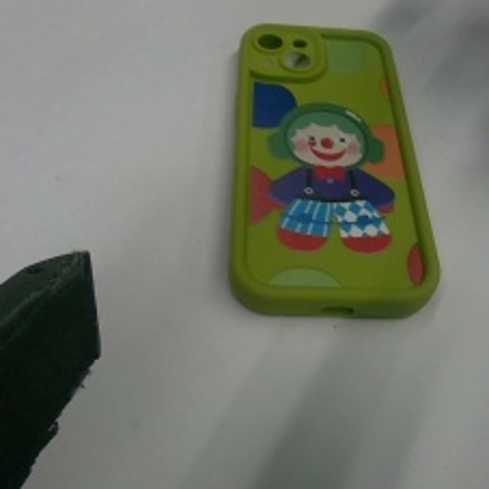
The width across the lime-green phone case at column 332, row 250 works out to 7.3 centimeters.
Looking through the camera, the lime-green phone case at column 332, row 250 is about 16.9 centimeters away.
